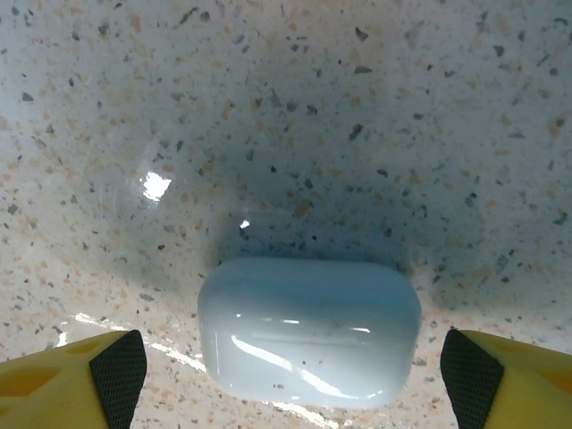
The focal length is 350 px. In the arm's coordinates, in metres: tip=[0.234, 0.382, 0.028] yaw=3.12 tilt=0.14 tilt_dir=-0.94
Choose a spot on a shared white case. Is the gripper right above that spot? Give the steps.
Shared white case: pixel (308, 331)
Spot straight below the gripper: (292, 348)
Error right in the image ≈ 0.005 m
Error up in the image ≈ 0.008 m
Image right, in the arm's axes = (cos(yaw), sin(yaw)) = (cos(3.12), sin(3.12)) = (-1.000, 0.022)
Image up, in the arm's axes = (-sin(yaw), cos(yaw)) = (-0.022, -1.000)
Move = error right · image right + error up · image up = 0.005 · (-1.000, 0.022) + 0.008 · (-0.022, -1.000) = (-0.005, -0.008) m
New position = tip + move = (0.234, 0.382) + (-0.005, -0.008) = (0.229, 0.374) m
Distance to move = √((-0.005)² + (-0.008)²) = 0.009 m
Lined up (within 0.02 m)? 0.009 < 0.02, so yes
